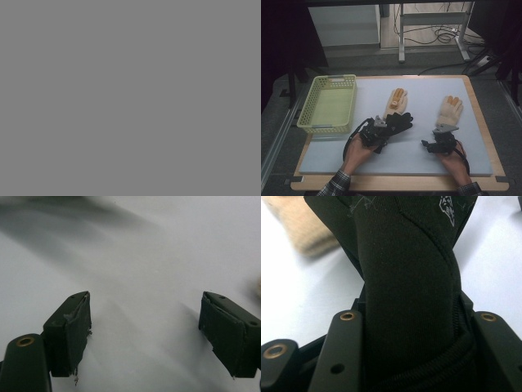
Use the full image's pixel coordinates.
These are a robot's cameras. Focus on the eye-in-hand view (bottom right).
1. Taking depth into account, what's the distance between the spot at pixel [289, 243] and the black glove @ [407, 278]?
14.8 cm
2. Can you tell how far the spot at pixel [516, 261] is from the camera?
15.3 cm
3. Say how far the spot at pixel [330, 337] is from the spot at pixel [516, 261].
16.5 cm
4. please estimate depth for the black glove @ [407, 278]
6.8 cm
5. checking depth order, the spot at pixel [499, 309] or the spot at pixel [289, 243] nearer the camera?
the spot at pixel [499, 309]
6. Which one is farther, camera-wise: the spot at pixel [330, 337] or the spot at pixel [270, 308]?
the spot at pixel [270, 308]
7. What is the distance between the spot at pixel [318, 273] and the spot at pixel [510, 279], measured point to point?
16.6 cm
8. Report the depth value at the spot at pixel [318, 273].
15.6 cm
